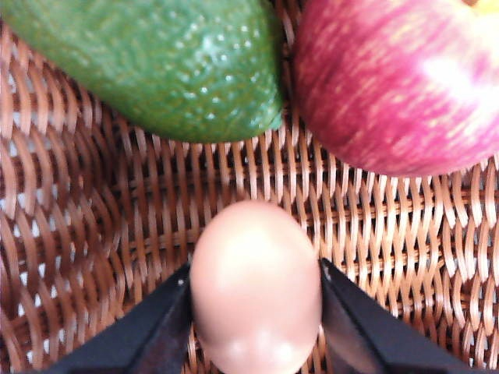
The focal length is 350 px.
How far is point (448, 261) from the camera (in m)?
0.146
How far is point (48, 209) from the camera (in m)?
0.104
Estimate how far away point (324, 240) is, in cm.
14.3
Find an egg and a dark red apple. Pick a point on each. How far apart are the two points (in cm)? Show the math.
Egg: pixel (255, 273), depth ≈ 9.9 cm
Dark red apple: pixel (395, 78), depth ≈ 7.2 cm
Gap in the image plane ≈ 5.4 cm
Depth gap = 9.9 - 7.2 = 2.7 cm
Total distance = sqrt(gap in the image plane^2 + depth gap^2) = sqrt(5.4^2 + 2.7^2) = 6.0 cm
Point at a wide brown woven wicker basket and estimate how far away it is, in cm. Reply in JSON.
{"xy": [107, 202], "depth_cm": 12.6}
